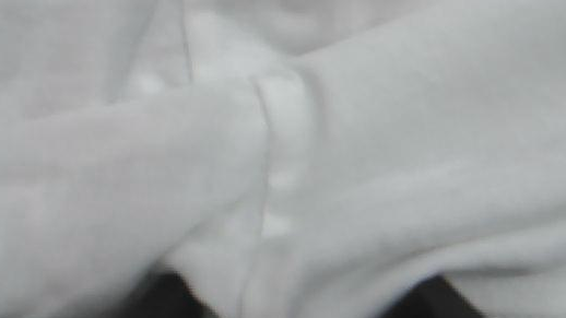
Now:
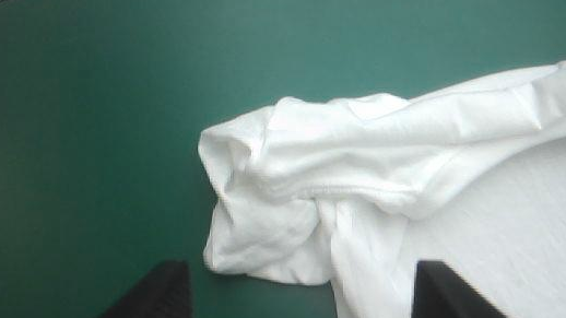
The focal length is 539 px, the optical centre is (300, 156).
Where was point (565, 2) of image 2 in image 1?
out of view
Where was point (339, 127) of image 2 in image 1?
out of view
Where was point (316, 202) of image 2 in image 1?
out of view
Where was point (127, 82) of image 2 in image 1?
out of view
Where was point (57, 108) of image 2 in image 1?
out of view
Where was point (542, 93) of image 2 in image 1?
out of view
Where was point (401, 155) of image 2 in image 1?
out of view
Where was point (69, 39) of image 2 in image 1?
out of view
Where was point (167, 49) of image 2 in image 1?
out of view
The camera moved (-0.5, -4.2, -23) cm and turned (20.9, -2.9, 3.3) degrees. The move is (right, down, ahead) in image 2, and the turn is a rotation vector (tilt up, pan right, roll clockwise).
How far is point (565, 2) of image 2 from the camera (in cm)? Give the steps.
Match in image 1: out of view, so can't triangulate
Depth ≈ 39.4 cm
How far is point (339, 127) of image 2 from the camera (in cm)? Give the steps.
Match in image 1: out of view, so can't triangulate
Depth ≈ 34.0 cm
